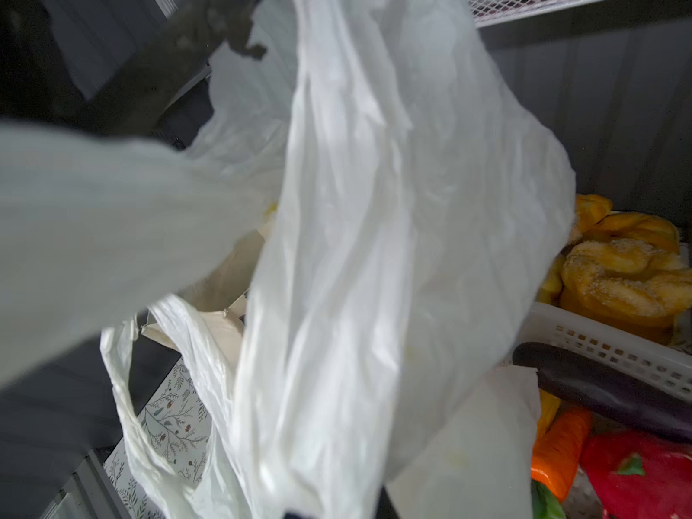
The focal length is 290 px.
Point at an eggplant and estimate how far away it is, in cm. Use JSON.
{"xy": [575, 377], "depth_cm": 31.2}
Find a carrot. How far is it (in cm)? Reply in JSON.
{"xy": [558, 449], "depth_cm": 29.6}
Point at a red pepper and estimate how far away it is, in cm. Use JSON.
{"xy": [656, 478], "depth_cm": 24.4}
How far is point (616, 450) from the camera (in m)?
0.274
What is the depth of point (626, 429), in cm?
29.5
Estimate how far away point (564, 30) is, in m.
0.351
